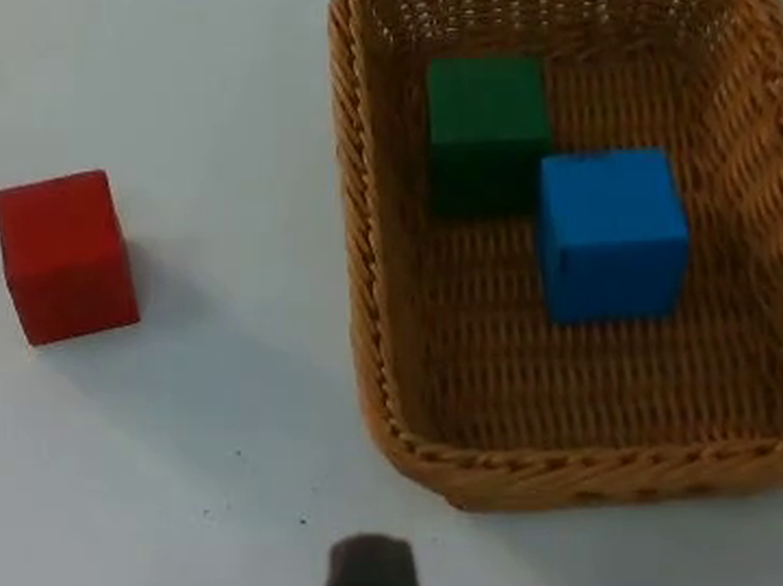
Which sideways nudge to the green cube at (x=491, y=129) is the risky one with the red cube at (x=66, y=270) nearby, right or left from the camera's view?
left
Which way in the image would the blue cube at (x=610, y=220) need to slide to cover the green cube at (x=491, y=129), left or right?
left
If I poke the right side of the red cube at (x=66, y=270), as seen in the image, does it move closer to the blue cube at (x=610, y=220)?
no
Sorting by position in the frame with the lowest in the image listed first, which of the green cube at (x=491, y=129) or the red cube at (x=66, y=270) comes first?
the red cube
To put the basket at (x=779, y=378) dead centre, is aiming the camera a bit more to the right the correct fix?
yes
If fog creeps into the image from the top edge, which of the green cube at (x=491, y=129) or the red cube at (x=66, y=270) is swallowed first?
the green cube
